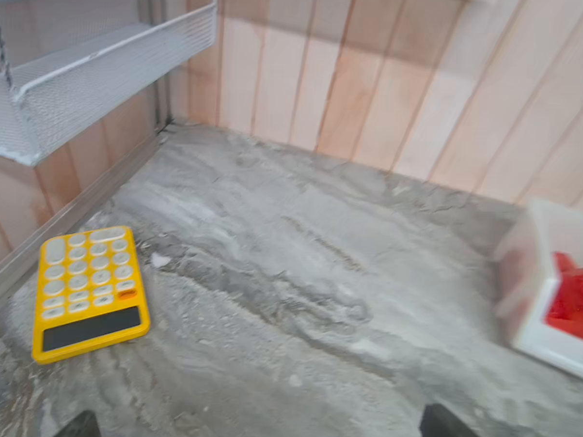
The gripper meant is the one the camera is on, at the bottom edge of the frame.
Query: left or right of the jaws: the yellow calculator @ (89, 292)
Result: left
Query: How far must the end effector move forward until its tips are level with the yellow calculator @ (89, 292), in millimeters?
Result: 184
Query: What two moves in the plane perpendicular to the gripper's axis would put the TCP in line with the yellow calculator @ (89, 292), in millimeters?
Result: left 151 and down 83
